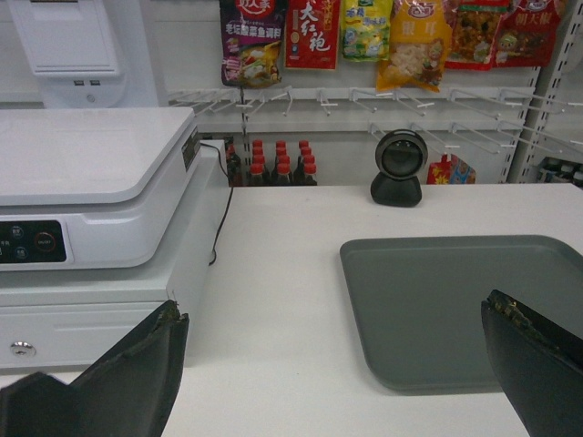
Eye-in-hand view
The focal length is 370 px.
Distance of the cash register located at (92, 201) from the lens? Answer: The range from the camera to the cash register located at (92, 201) is 28.6 centimetres.
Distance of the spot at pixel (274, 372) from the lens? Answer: The range from the camera to the spot at pixel (274, 372) is 36.7 centimetres.
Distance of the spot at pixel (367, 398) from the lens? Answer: The range from the camera to the spot at pixel (367, 398) is 34.2 centimetres.
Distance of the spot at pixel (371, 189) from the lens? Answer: The range from the camera to the spot at pixel (371, 189) is 69.8 centimetres.
